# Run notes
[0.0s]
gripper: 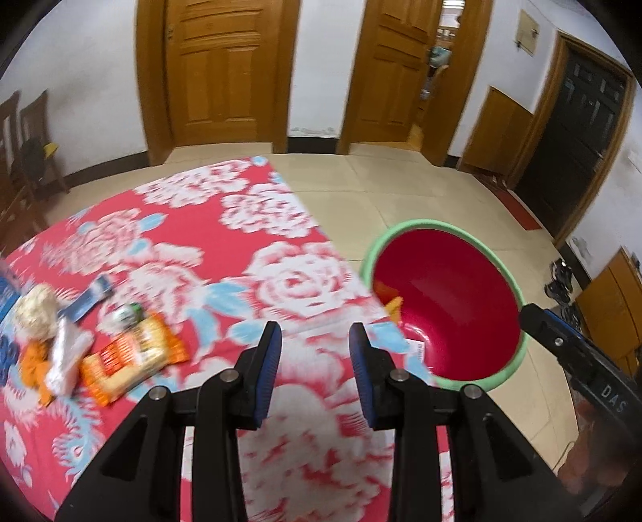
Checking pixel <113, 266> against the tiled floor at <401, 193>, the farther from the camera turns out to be the tiled floor at <401, 193>.
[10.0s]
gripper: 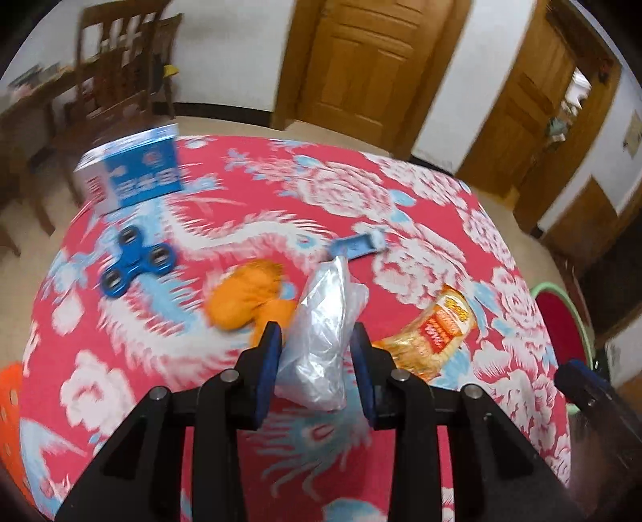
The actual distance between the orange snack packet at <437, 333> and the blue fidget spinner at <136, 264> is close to 23 cm.
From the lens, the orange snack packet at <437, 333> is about 16 cm away.
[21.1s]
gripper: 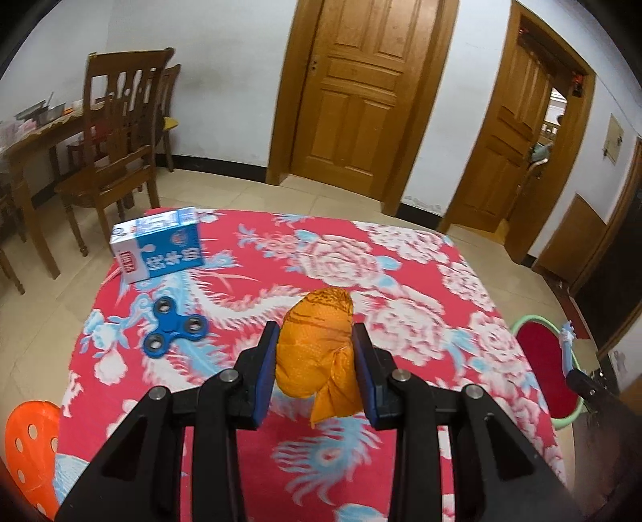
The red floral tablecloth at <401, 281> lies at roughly 33 cm from the camera.
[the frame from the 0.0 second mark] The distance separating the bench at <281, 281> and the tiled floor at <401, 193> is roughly 139 cm.
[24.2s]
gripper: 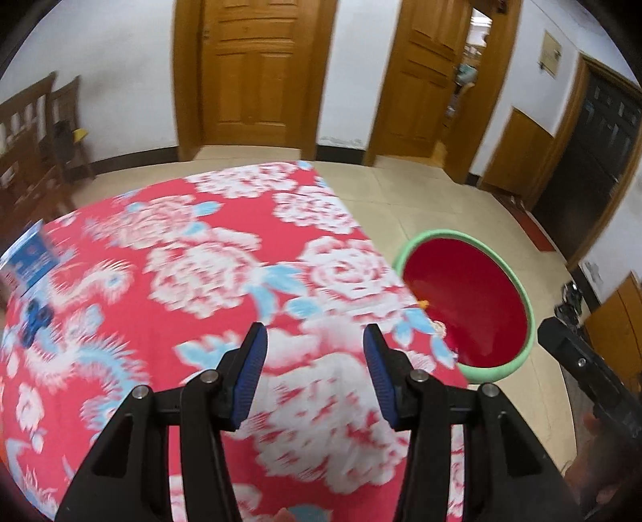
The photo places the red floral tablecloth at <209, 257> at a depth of 25 cm.
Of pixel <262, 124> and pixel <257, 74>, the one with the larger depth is pixel <262, 124>.
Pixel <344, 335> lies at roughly 21 cm from the camera.
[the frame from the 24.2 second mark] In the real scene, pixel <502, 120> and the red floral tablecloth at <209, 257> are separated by 228 cm, point to point.
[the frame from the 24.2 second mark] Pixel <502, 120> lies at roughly 132 cm from the camera.
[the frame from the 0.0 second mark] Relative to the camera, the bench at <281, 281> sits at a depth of 22 cm.
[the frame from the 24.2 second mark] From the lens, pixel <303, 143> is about 154 cm away.
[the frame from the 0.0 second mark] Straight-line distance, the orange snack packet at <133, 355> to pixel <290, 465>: 13 cm.
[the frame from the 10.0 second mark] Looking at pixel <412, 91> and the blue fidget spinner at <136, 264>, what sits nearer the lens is the blue fidget spinner at <136, 264>.
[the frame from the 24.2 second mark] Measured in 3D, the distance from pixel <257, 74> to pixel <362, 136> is 87 cm.
